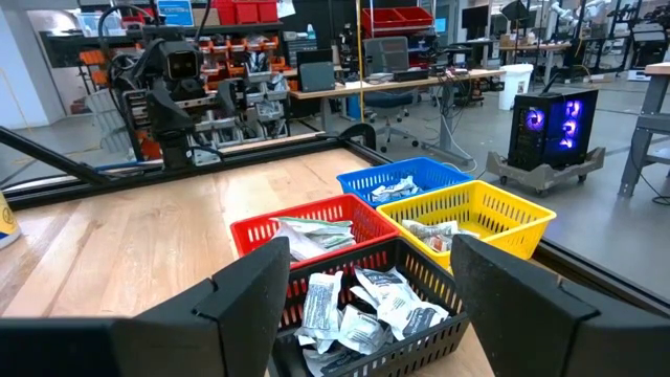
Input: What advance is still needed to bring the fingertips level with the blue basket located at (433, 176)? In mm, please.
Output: 383
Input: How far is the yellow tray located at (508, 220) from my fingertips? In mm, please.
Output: 336
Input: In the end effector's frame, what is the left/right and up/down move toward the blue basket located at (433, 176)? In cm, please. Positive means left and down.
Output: (-13.3, 10.0)
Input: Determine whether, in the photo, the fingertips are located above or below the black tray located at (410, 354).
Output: Above.
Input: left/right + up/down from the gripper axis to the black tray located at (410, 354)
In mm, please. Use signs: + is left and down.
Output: (-42, 136)
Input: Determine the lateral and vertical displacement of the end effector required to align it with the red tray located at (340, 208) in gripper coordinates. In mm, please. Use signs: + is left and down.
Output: (5, 112)
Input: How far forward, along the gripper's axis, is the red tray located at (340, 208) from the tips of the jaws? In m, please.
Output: 0.291
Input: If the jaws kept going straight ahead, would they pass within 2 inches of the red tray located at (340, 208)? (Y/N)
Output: N.
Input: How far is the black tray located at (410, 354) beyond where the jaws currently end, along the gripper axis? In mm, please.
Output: 89
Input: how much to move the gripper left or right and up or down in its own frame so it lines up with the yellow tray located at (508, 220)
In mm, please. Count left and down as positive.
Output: (-186, 112)
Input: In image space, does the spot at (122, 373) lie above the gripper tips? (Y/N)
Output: N.
